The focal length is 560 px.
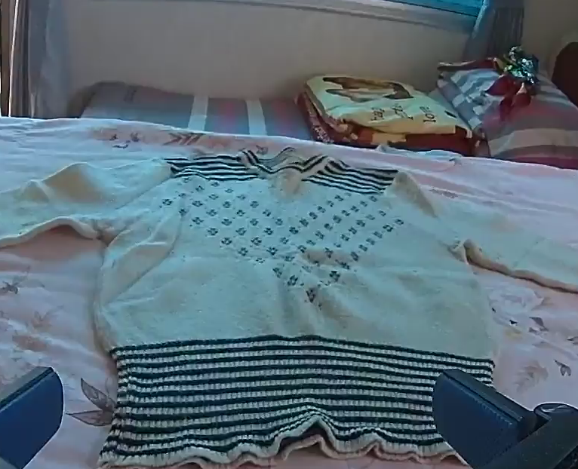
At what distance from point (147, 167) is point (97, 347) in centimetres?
33.8

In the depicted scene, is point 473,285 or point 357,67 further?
point 357,67

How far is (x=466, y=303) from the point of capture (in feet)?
1.764

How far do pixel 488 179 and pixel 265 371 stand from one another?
0.599 metres

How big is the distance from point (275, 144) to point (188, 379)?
0.521m

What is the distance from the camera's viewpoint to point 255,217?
2.127ft

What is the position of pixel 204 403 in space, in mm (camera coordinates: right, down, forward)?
(-58, 119, 384)

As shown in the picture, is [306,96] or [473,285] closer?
[473,285]

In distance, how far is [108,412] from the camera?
0.366 m

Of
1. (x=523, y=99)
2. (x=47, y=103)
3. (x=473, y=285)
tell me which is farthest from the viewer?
(x=47, y=103)

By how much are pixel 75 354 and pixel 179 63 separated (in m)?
1.943

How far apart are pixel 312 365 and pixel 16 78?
2011 millimetres

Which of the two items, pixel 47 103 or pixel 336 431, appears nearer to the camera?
pixel 336 431

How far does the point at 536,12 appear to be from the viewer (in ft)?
7.103

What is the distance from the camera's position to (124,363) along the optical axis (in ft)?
1.333

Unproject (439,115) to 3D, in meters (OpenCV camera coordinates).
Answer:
(0.492, -0.385, 1.770)

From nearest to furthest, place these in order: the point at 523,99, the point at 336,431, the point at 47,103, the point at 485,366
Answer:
1. the point at 336,431
2. the point at 485,366
3. the point at 523,99
4. the point at 47,103

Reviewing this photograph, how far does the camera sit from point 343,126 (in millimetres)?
1678

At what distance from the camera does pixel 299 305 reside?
0.501 metres

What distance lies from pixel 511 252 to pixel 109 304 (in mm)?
466

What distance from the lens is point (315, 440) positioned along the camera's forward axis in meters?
0.360

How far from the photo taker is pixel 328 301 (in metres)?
0.510

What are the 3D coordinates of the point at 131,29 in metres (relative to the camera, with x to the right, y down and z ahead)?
(-0.615, -0.817, 2.082)
